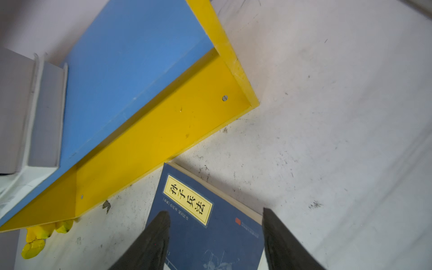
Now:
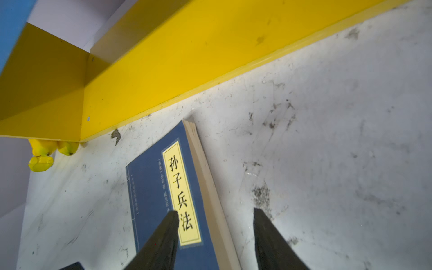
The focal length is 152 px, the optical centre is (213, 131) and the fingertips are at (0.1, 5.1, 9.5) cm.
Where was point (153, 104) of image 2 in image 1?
[135, 176]
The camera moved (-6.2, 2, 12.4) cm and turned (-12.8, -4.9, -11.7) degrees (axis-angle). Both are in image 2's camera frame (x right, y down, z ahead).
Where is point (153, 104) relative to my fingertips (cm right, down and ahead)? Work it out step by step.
Match in image 1: (135, 176)
Lens distortion: small, but non-square pixels can throw off triangulation
Depth by eye ≈ 21.1 cm
Right of the camera ≈ -8.3 cm
Down from the camera ≈ -3.6 cm
From the fingertips = (right, down, depth) - fingertips = (-8.3, -3.6, 21.1) - (0.1, 5.1, 9.5) = (-8.4, -8.7, 11.6) cm
Is that point where the fingertips would close? no
